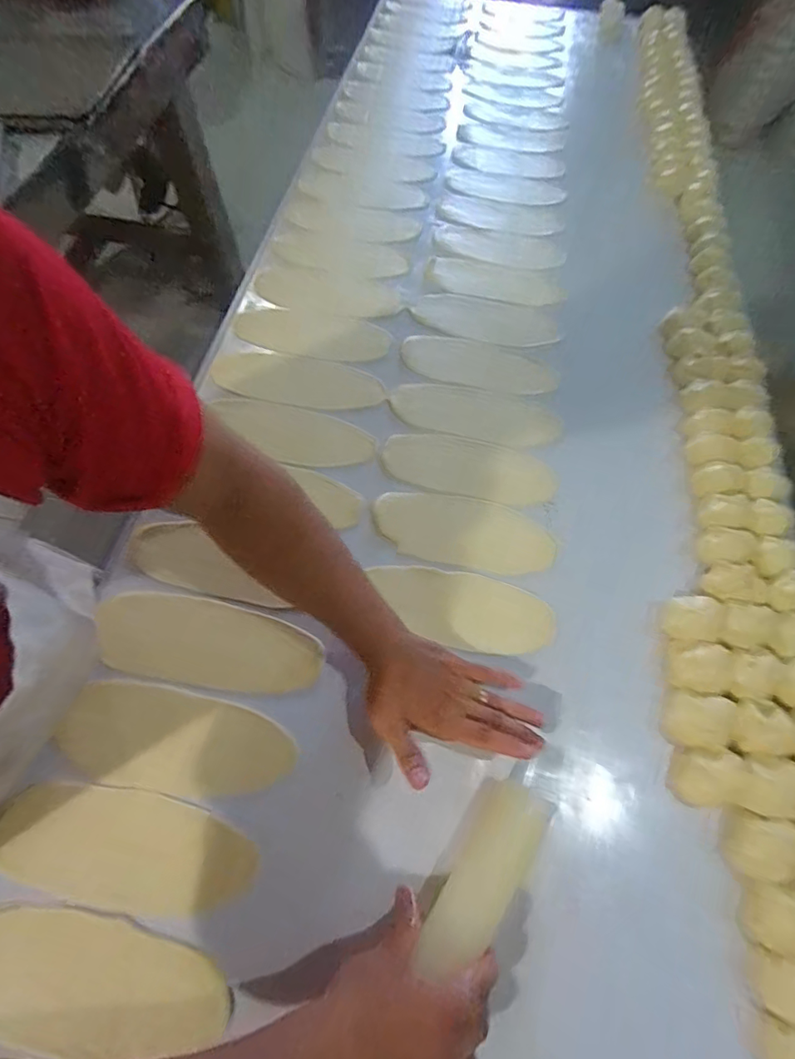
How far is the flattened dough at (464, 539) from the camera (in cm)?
59.7
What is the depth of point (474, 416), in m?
0.68
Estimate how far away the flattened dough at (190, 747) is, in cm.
47.4
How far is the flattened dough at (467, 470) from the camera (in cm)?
63.4
